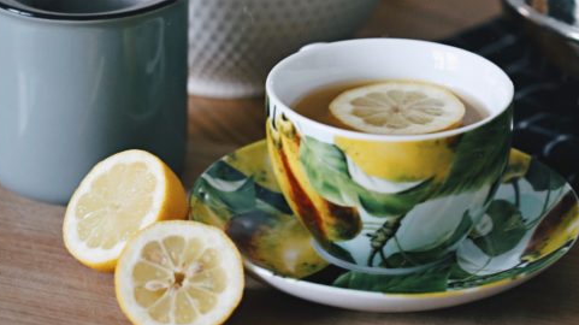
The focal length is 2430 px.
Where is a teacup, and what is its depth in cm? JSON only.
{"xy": [387, 170], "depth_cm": 89.5}
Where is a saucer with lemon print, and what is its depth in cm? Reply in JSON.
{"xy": [444, 284], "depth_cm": 91.5}
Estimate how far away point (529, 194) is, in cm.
97.3
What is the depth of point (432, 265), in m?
0.929
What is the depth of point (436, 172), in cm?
89.9
